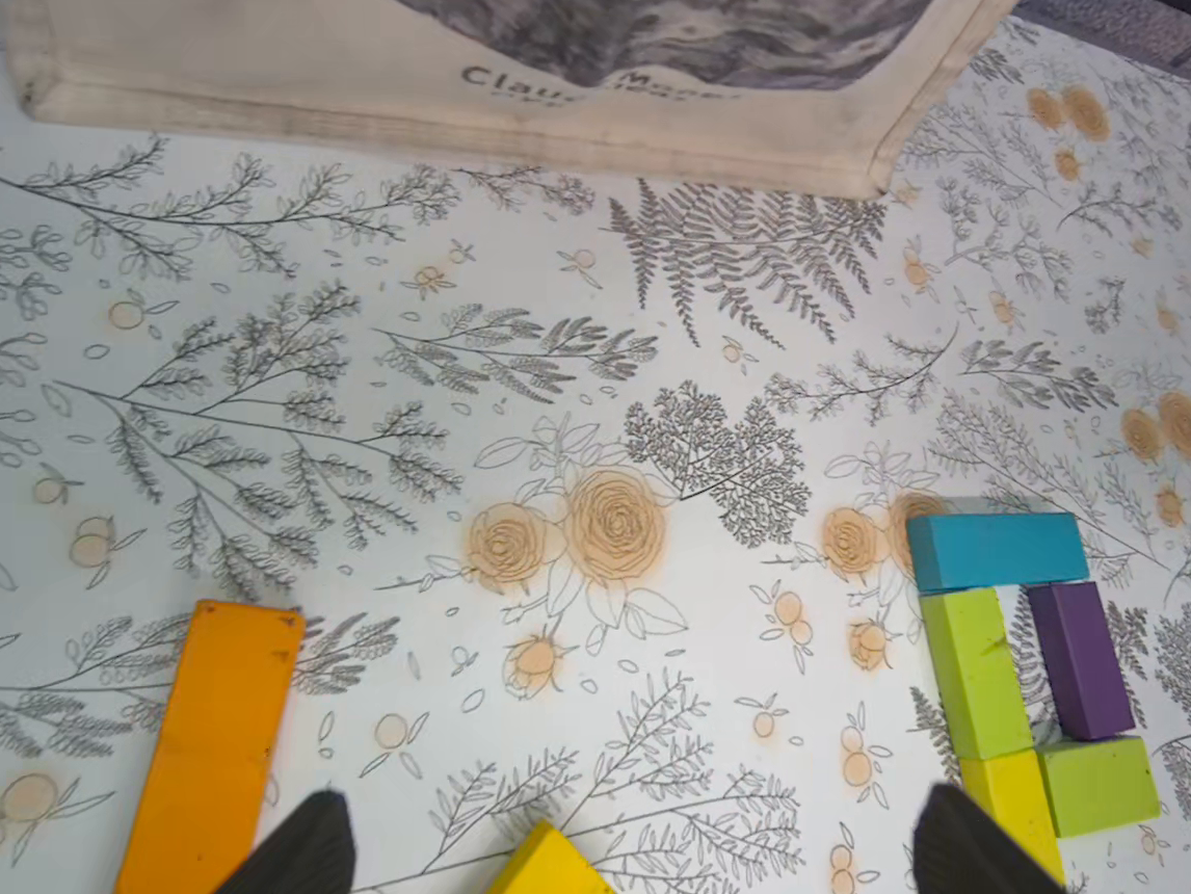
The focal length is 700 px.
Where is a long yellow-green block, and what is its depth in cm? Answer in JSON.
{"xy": [983, 707], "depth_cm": 28.1}
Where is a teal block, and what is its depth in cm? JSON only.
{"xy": [970, 551], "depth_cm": 30.2}
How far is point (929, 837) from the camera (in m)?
0.09
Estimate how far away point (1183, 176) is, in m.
0.49
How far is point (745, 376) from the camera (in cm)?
30.4
